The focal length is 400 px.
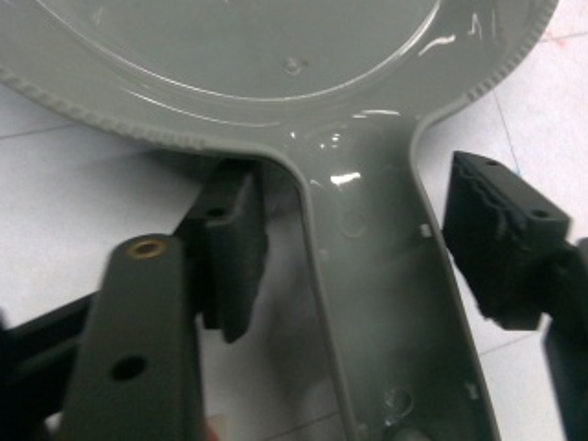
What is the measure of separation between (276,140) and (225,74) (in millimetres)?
23

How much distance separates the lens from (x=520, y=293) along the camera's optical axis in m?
0.07

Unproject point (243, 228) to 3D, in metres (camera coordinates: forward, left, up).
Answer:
(0.075, 0.009, -0.002)

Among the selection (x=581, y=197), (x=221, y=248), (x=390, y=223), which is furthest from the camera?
(x=581, y=197)

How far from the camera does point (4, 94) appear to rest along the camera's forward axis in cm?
10.5

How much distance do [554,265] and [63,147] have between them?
115 millimetres

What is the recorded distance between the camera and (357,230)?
9.4cm

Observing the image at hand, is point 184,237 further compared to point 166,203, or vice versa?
point 166,203

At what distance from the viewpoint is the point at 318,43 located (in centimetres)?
10.9

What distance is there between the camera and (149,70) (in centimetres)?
10.2

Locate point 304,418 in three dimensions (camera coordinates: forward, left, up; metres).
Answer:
(0.104, -0.003, -0.052)

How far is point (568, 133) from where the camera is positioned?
124mm

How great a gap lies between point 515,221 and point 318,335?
2.32 inches

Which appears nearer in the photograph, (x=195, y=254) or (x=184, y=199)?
(x=195, y=254)

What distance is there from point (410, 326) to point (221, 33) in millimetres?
87

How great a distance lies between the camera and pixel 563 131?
0.12 metres

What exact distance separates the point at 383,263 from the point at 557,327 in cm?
3.7

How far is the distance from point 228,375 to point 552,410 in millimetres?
96

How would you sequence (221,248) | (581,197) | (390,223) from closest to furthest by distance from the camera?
(221,248) < (390,223) < (581,197)

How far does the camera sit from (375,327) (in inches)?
3.34

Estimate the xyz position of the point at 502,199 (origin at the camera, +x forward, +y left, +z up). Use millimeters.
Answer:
(76, -42, 4)

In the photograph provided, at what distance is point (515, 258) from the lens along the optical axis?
7.0 centimetres
